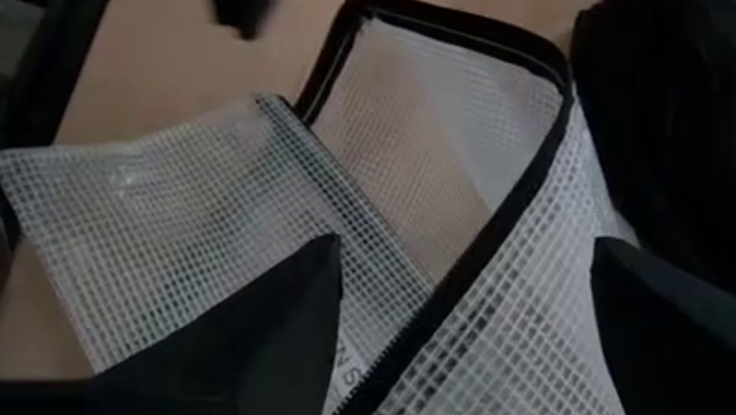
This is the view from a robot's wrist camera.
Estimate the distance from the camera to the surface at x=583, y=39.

approx. 39.0 centimeters

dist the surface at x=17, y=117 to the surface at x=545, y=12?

approx. 36.7 centimeters

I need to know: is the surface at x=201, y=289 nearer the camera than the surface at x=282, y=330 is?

no

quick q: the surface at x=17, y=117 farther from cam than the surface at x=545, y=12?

no

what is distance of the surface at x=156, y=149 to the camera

approx. 25.5 centimeters

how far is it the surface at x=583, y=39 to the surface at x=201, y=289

approx. 29.5 centimeters

